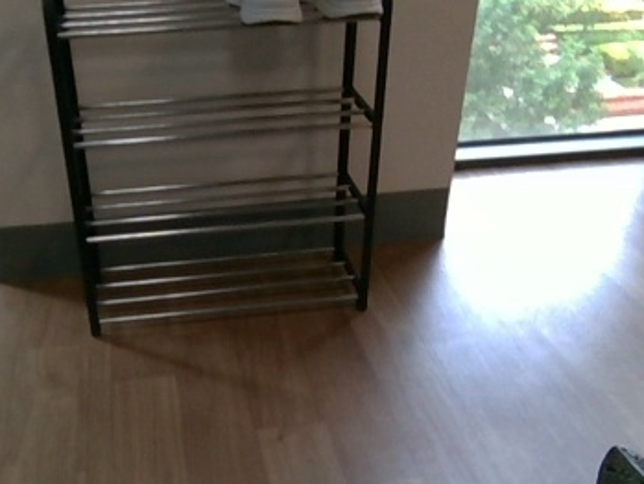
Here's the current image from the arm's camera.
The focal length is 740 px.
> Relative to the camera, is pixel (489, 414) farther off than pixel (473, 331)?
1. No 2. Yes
1.
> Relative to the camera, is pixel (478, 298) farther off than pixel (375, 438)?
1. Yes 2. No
1.
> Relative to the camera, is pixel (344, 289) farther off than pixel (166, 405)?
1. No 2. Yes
2.
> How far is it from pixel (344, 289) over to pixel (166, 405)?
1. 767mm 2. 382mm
2.
